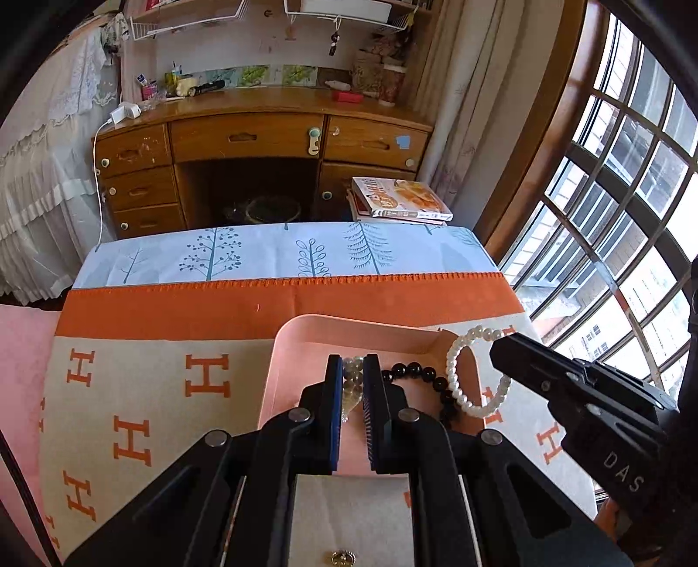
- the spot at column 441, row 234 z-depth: 41.9 cm
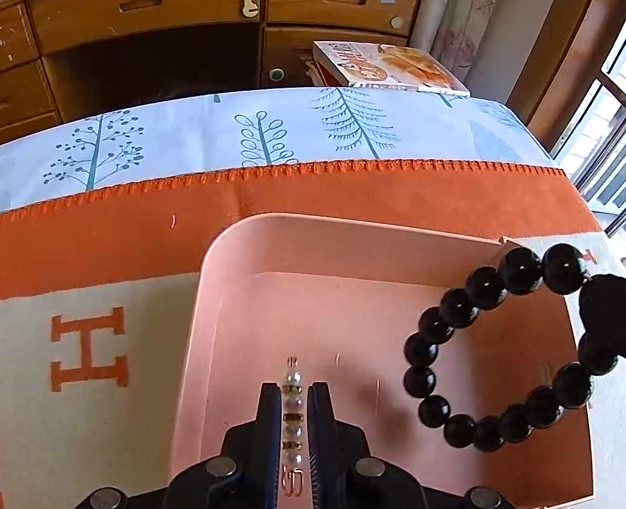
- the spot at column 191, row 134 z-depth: 26.4 cm
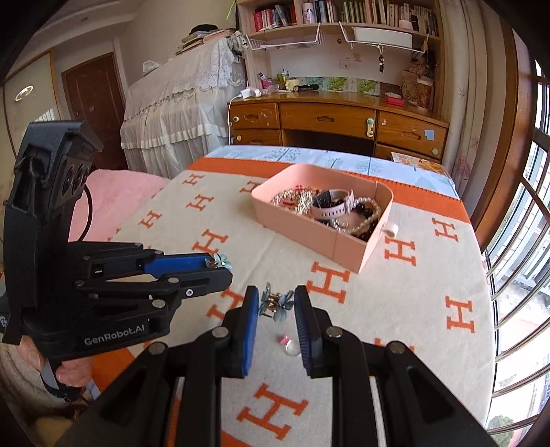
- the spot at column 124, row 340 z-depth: 6.8 cm
